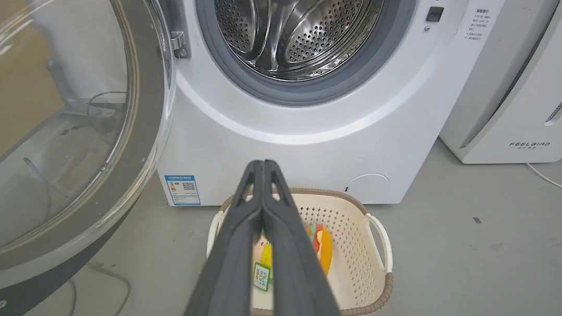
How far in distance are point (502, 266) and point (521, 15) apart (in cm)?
60.9

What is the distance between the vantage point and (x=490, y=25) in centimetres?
39.6

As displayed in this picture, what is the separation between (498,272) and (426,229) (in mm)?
167

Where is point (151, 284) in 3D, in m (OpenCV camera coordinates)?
(-0.275, 0.267, 0.520)

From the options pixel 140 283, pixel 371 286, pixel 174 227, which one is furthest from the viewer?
pixel 174 227

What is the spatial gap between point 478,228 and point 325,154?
475 mm

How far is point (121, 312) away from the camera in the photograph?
1.558ft

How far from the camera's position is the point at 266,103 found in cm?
48.3

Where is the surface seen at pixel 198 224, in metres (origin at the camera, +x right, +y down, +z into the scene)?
(-0.212, 0.170, 0.637)

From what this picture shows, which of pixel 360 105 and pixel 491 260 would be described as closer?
pixel 360 105

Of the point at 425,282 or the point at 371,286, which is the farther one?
the point at 425,282

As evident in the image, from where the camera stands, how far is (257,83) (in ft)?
1.51

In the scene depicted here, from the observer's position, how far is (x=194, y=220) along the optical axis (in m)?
0.65

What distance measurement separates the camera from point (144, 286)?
516mm

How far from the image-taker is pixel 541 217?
0.71m

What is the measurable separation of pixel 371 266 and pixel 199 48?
477 millimetres

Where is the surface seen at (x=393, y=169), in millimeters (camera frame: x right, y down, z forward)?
(254, 27, 594)

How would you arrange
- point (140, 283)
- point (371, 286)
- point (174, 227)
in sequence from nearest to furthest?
1. point (371, 286)
2. point (140, 283)
3. point (174, 227)

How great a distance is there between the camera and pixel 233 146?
521 mm

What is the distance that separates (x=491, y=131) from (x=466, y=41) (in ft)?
1.56

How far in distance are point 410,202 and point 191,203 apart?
59.6 cm

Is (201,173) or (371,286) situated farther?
(201,173)

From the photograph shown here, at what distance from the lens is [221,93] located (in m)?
0.46
